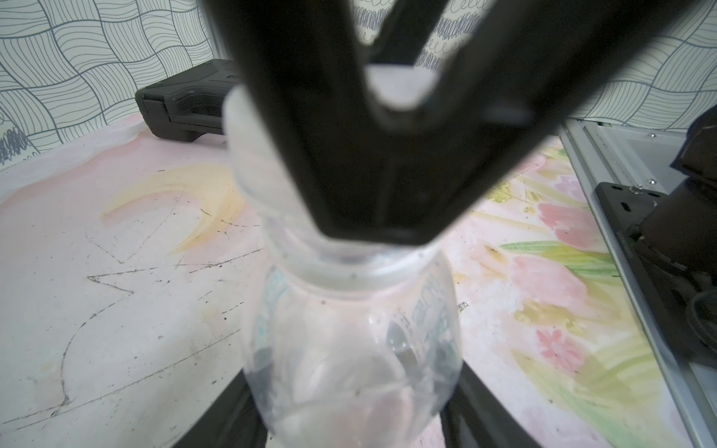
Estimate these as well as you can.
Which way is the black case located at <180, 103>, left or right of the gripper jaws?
left

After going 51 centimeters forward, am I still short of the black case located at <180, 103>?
No.

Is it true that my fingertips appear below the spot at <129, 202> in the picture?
Yes.

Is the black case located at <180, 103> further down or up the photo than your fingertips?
Up.

